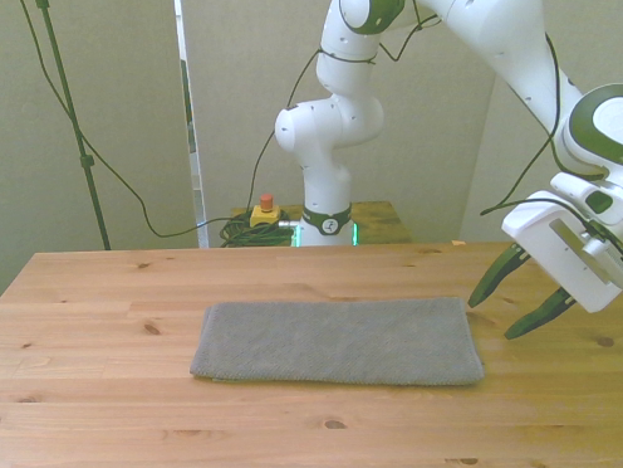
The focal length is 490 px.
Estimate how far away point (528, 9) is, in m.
0.653
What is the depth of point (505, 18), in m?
0.656
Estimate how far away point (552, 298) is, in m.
0.684
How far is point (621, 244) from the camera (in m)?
0.611
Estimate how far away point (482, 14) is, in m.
0.663
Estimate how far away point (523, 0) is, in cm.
64.6
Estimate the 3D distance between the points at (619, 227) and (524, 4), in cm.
31.7
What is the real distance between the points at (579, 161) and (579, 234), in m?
0.105
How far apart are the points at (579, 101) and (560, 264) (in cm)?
20.7
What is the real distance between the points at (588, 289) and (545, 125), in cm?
26.1
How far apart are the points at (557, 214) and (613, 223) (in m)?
0.062
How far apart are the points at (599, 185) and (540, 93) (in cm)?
19.1
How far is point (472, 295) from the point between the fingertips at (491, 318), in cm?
5.0
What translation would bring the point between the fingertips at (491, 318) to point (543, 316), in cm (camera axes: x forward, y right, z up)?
-1.2, 6.6, 0.4
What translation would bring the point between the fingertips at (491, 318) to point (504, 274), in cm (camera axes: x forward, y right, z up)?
-4.4, -0.5, 6.2
